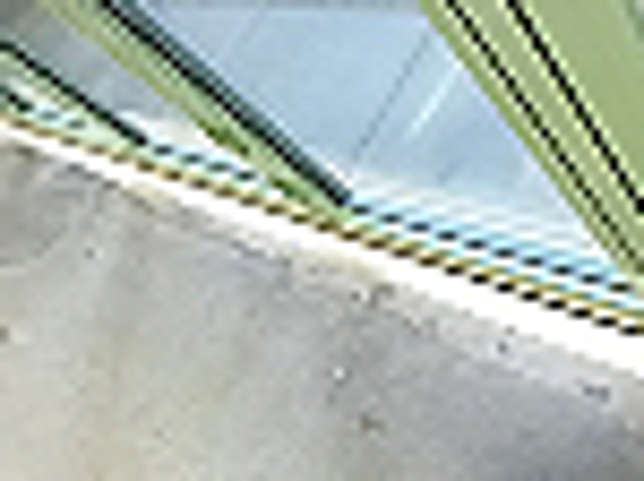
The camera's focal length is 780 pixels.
Estimate the distance that separates the spot at (x=72, y=347) and point (x=287, y=244). (in metres) Format: JSON
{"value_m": 0.76}
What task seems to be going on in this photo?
No clear task can be made out from this blurry close view.
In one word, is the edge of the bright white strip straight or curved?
Straight
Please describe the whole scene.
The view is blurry and tilted, with a mottled grey surface filling the lower part. A bright white strip runs diagonally across the middle. Above it are pale green bars with dark lines and light bluish panels between them.
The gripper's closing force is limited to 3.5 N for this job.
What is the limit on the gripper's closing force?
The closing force is limited to 3.5 N.
